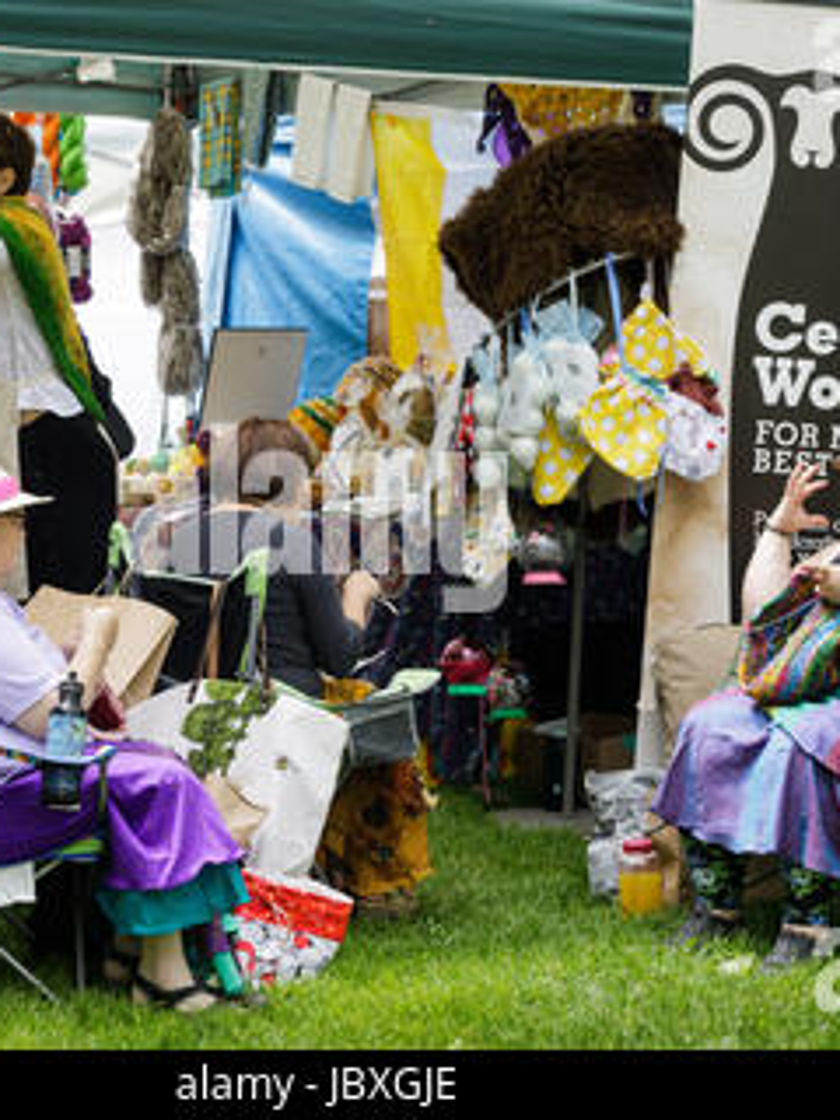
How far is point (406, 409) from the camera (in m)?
6.656
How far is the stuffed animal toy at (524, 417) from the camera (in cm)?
554.3
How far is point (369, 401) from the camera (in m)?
6.926
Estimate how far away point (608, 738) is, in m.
6.105
